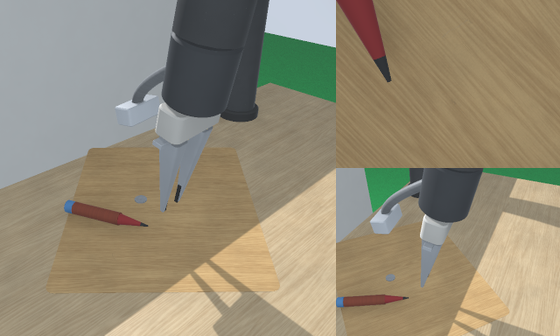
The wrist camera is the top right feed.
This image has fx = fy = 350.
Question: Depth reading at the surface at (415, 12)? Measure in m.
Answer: 0.150 m

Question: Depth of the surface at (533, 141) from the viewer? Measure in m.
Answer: 0.164 m

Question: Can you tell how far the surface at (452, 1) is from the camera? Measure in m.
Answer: 0.149 m

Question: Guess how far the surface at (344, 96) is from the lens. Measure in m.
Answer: 0.157 m

